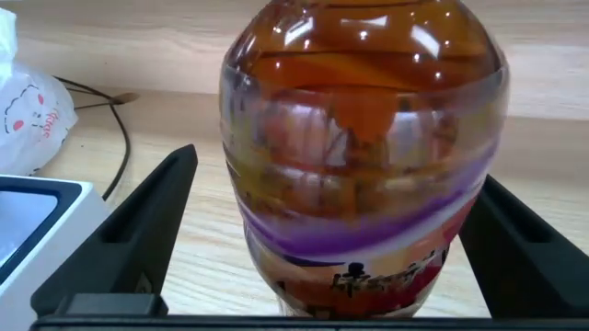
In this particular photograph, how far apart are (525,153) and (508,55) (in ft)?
0.380

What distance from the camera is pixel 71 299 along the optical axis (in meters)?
0.058

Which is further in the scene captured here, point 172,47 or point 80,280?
point 172,47

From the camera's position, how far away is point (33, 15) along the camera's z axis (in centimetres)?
46.8

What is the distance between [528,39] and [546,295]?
0.370 metres

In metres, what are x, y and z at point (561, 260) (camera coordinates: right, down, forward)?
(0.061, 0.021, 0.068)

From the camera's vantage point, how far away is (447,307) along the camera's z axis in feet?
0.641

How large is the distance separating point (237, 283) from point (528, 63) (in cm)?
38.8

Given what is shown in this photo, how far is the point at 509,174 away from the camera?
29.3 cm

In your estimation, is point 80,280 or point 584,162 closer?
point 80,280

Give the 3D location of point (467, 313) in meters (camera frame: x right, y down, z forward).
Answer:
(0.113, 0.094, 0.193)

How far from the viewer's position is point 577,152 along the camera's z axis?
307 mm

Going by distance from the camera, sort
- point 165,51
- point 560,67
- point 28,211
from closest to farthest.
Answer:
point 28,211
point 560,67
point 165,51

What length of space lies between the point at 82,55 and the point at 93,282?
0.564 meters

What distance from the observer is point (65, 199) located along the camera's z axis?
0.653 ft

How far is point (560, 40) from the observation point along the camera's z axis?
31.8 centimetres

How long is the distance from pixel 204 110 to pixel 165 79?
10.8cm

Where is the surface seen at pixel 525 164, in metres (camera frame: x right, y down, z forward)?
(0.233, -0.003, 0.300)

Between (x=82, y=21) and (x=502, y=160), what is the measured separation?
0.589 metres

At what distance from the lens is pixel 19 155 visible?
11.84 inches

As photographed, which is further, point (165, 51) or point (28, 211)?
point (165, 51)

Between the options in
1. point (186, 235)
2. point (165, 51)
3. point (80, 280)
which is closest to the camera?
point (80, 280)

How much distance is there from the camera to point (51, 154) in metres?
0.344
